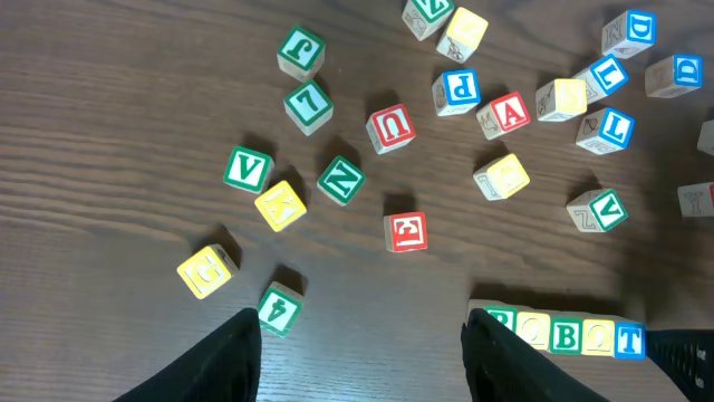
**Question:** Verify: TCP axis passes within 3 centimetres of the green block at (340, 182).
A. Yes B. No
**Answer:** B.

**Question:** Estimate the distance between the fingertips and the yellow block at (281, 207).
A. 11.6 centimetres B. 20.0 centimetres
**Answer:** B.

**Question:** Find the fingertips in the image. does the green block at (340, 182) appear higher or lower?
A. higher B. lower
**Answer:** A.

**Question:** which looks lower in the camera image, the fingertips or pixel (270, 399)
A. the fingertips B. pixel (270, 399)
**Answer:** B.

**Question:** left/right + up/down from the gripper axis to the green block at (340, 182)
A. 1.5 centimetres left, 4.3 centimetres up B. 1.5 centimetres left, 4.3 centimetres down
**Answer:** B.

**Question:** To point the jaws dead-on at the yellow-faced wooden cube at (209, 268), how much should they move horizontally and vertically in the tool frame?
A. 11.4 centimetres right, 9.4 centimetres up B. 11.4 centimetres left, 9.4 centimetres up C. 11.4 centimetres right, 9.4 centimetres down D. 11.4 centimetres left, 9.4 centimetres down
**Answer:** D.

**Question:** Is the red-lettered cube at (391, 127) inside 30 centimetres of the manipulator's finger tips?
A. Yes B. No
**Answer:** A.

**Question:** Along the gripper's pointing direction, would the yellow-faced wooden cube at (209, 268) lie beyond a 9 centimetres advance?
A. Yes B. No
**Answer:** A.

